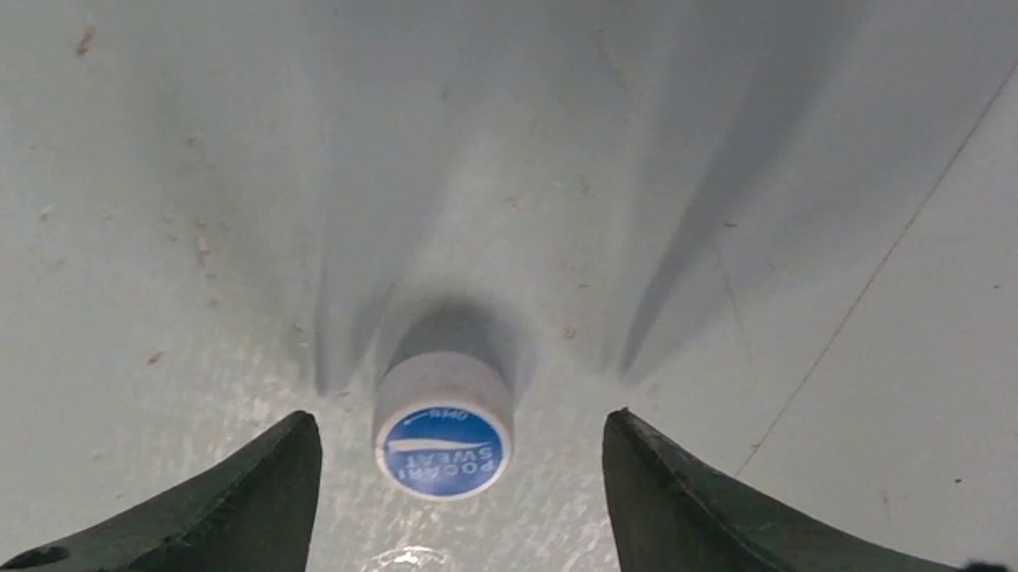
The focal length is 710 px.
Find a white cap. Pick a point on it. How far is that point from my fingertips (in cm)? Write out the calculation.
Where the fingertips would meet: pixel (459, 429), depth: about 14.9 cm
White cap: pixel (444, 432), depth: about 14.1 cm
Forward = object depth - fingertip depth = 14.1 - 14.9 = -0.8 cm
Right of the fingertips: about -0.3 cm
Down from the fingertips: about 0.0 cm
Distance = sqrt(forward^2 + right^2 + down^2) = sqrt((-0.8)^2 + (-0.3)^2 + 0.0^2) = 0.9 cm
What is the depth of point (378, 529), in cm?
17.9
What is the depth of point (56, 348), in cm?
14.7
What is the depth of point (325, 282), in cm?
14.0
